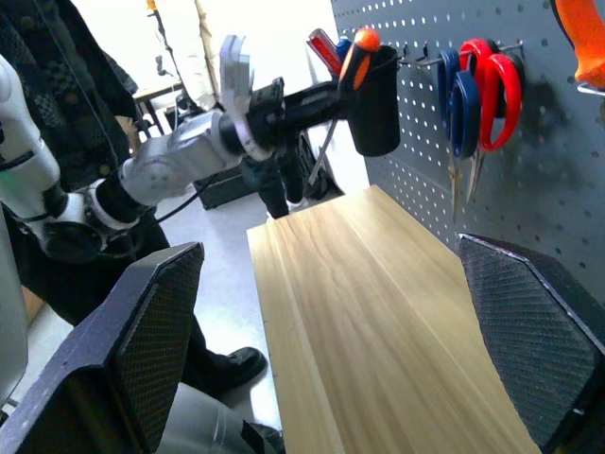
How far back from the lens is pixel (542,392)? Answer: 2.7 in.
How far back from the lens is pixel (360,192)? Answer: 31.0 in.
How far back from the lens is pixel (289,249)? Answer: 26.2 in.
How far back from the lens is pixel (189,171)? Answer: 15.6 in.
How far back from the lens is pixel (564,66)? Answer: 9.8 in.
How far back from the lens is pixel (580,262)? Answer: 12.0 in.
